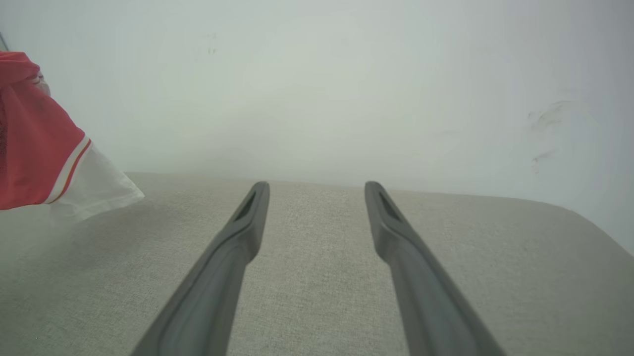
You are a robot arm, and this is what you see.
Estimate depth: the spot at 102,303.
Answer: ~25.4 cm.
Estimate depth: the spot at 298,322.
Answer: ~23.2 cm.
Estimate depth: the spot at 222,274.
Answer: ~6.8 cm.
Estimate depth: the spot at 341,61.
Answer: ~51.4 cm.
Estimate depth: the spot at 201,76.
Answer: ~59.2 cm.
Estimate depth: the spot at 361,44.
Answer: ~49.2 cm.
